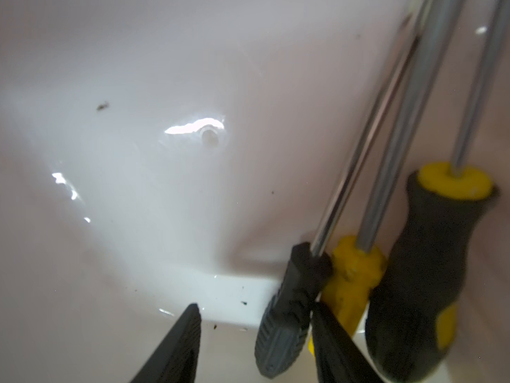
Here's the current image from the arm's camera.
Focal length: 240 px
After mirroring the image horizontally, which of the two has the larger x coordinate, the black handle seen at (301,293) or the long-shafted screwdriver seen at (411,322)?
the black handle

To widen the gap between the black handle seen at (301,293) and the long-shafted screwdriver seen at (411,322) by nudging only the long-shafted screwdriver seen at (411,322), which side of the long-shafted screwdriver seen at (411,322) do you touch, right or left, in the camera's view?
left

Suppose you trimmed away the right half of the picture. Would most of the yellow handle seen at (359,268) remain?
no

